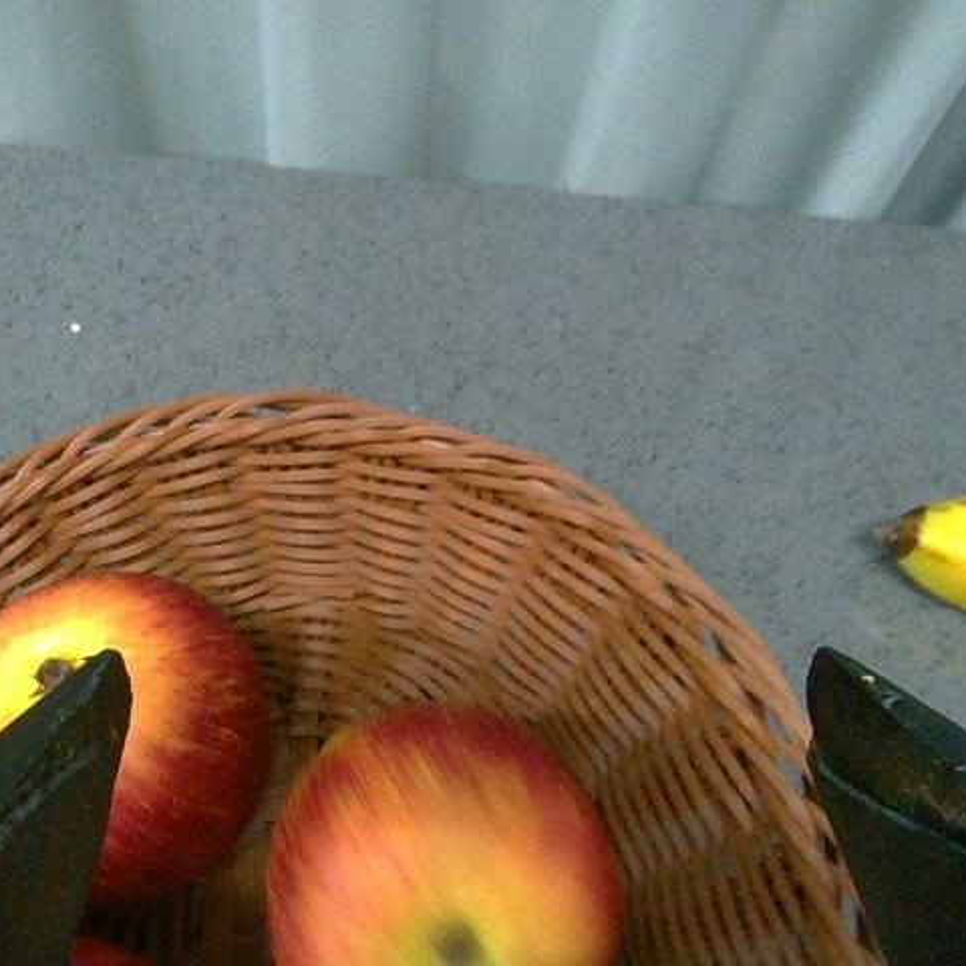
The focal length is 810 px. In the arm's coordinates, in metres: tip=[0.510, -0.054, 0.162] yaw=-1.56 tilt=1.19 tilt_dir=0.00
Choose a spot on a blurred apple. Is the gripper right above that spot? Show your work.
Blurred apple: at (441, 844)
Where the gripper would land: (415, 793)
Offset right in the image ≈ 0.005 m
Offset up in the image ≈ -0.009 m
Image right, in the arm's axes = (cos(yaw), sin(yaw)) = (cos(-1.56), sin(-1.56)) = (0.011, -1.000)
Image up, in the arm's axes = (-sin(yaw), cos(yaw)) = (1.000, 0.011)
Move = offset right × image right + offset up × image up = 0.005 × (0.011, -1.000) + (-0.009) × (1.000, 0.011) = (-0.009, -0.005) m
Goal = tip + move = (0.510, -0.054) + (-0.009, -0.005) = (0.501, -0.059) m
Distance to move = √((-0.009)² + (-0.005)²) = 0.010 m
Lined up (within 0.02 m)? 0.010 < 0.02, so yes
